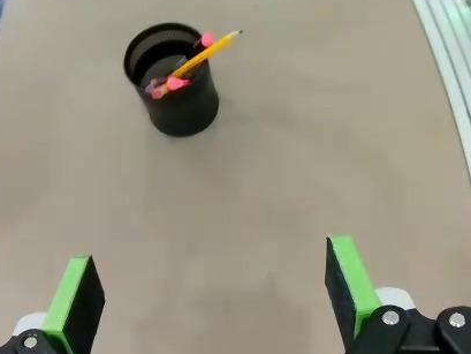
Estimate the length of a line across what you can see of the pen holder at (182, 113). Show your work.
Physical size ~ 12.2 cm
Opposite edges: (154, 27), (187, 135)
Size in the image = sqrt((187 - 154)**2 + (135 - 27)**2) = 113 px
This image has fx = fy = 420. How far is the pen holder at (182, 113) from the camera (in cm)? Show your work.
Distance from the camera = focal length * physical size / size in the image = 420 * 12.2 / 113 = 45.3 cm
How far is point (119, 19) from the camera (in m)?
0.545
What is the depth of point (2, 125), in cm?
50.4
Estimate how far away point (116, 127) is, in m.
0.480
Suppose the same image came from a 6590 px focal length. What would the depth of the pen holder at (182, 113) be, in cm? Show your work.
Distance from the camera = focal length * physical size / size in the image = 6590 * 12.2 / 113 = 711.5 cm
